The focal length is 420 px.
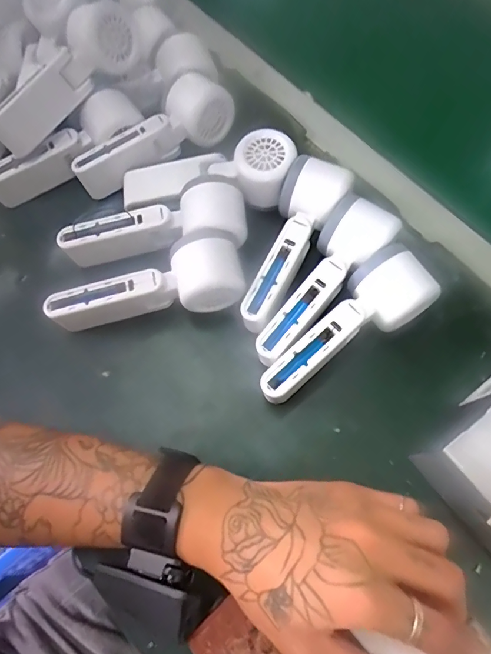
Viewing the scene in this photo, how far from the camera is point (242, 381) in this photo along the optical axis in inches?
14.64

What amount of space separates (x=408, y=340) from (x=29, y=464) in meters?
0.31

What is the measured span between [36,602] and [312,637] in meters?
0.35

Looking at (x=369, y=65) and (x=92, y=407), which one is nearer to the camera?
(x=92, y=407)

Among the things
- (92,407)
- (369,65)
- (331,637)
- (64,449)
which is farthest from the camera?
(369,65)

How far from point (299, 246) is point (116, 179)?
0.642 ft

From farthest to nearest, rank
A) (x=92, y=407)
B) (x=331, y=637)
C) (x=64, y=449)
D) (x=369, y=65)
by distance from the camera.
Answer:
(x=369, y=65) → (x=92, y=407) → (x=64, y=449) → (x=331, y=637)

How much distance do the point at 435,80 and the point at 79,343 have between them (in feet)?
4.05

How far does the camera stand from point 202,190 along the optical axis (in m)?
0.37

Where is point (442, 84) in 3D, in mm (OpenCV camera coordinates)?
(542, -668, 1164)

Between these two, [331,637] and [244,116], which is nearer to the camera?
[331,637]

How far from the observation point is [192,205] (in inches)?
14.80

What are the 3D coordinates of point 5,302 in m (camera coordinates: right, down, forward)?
(-0.226, -0.023, 0.397)

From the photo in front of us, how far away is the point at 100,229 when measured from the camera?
376mm

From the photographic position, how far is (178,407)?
1.192 ft

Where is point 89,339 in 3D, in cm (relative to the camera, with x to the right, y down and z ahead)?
(-14.0, 1.1, 37.9)

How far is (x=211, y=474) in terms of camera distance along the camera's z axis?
28.1 centimetres

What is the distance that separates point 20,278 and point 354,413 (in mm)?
327

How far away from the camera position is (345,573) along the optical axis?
0.712 feet

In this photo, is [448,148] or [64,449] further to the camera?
[448,148]

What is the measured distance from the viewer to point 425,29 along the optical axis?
106.5cm

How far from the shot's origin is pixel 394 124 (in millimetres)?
1250

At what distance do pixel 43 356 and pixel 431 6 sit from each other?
120.7 centimetres
